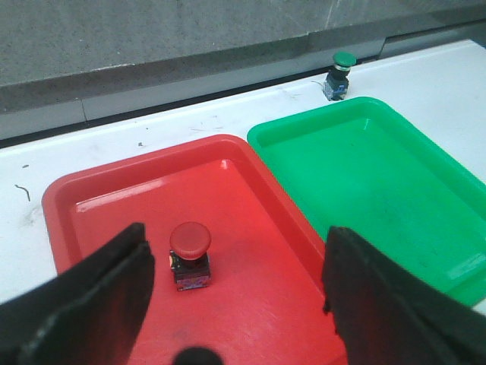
To be in the horizontal centre of the wrist-camera image, the green cap at 343,58 would need to be nudged to the left.
The side of the image the green cap at 343,58 must move toward to reach the red button is the left.
depth from camera, the red button vs the green cap at 343,58: closer
The side of the image the green cap at 343,58 must move toward to reach the red tray at 259,315 is the left.
the depth move for the green cap at 343,58 to reach the red tray at 259,315, relative to the camera, is closer
Sliding the red button over to the green cap at 343,58 would move it in the image in this vertical direction: up.
